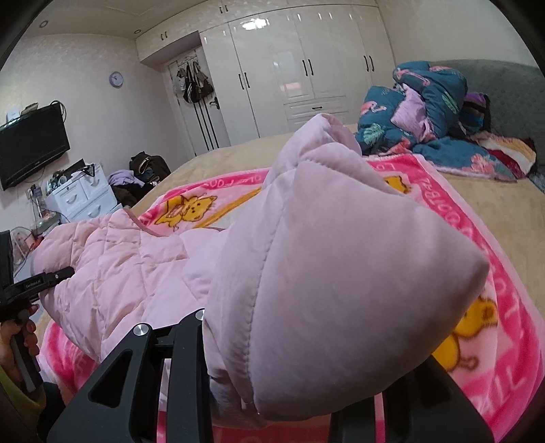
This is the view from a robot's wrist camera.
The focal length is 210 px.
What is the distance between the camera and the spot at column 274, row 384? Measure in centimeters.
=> About 4.7 centimeters.
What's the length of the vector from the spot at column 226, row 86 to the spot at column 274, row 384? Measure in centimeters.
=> About 282.0 centimeters.
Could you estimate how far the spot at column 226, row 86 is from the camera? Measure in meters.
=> About 2.167 meters.
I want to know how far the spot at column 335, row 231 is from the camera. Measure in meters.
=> About 0.053 meters.
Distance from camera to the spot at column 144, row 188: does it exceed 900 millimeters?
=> Yes.
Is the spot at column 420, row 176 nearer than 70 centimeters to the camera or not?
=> Yes.
